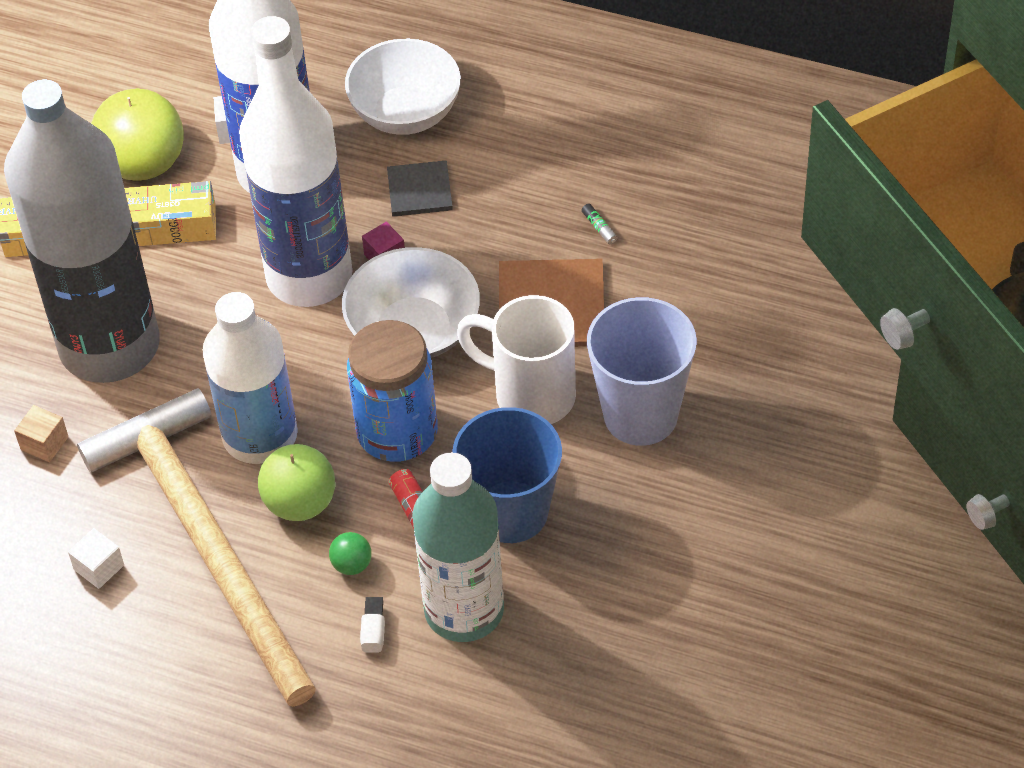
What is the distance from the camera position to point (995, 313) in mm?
1592

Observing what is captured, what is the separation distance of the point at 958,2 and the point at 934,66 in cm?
68.2

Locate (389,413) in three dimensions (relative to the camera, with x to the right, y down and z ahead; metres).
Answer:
(-0.098, 0.024, 2.030)

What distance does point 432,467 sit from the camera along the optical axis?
1.853 m

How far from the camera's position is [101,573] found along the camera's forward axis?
2.019m

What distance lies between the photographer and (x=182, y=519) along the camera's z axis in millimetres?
2044

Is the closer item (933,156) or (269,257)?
(933,156)

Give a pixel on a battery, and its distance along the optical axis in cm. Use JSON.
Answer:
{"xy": [599, 224], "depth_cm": 222.2}

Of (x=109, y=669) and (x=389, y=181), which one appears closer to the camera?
(x=109, y=669)

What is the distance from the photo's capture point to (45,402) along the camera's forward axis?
7.024 feet

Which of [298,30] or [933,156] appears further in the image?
[298,30]

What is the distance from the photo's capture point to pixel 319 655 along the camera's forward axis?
1.987 metres

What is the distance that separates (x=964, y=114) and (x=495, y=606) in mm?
525

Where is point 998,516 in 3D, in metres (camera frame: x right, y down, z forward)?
(0.379, 0.103, 1.978)

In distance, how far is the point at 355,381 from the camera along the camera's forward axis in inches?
79.63

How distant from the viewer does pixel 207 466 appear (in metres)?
2.096

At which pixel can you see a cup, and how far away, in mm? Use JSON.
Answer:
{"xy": [642, 356], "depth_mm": 2099}

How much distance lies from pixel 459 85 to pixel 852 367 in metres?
0.445

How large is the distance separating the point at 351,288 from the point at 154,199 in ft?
0.676
